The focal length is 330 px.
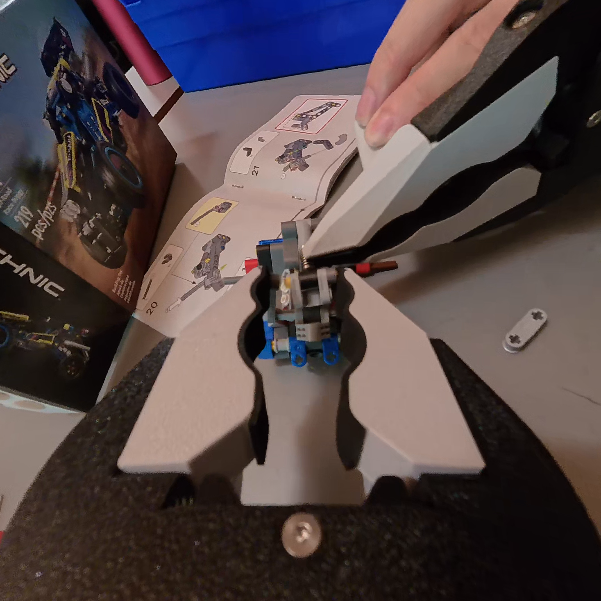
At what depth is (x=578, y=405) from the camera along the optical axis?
0.133 m

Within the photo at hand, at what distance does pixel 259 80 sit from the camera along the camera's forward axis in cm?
38.5

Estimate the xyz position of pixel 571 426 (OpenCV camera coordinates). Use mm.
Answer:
(109, 51, 130)

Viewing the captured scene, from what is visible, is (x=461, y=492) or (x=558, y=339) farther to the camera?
(x=558, y=339)

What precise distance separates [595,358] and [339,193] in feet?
0.575

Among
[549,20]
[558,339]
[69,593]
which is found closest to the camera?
[69,593]

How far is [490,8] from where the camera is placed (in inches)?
4.25

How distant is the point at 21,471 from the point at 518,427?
257 millimetres

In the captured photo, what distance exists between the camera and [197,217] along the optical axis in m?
0.263

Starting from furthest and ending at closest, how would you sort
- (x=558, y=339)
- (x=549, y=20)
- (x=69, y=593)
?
1. (x=558, y=339)
2. (x=549, y=20)
3. (x=69, y=593)

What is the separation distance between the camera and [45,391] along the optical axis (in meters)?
0.174

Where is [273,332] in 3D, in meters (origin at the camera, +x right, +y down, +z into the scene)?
(-0.013, 0.016, 0.162)

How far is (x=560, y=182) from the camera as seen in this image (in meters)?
0.144

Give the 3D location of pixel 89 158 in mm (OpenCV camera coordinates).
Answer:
(-139, -93, 222)

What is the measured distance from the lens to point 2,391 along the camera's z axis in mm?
159

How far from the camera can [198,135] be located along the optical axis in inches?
14.00

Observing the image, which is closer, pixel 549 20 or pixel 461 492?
pixel 461 492

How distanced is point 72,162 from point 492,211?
0.239m

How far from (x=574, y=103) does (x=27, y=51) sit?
27.4cm

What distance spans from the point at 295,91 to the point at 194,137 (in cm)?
11.5

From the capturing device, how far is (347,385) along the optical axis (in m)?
0.081

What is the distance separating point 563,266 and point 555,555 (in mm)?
160
